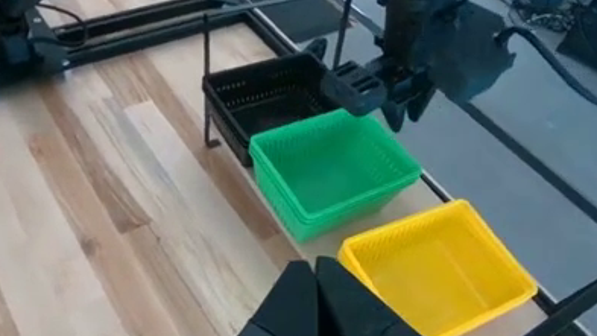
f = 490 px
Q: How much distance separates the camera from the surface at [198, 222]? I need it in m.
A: approx. 0.568 m
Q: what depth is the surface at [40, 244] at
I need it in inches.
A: approx. 19.9 in
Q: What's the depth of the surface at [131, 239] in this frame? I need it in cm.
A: approx. 53.5 cm
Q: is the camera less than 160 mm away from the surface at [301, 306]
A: yes
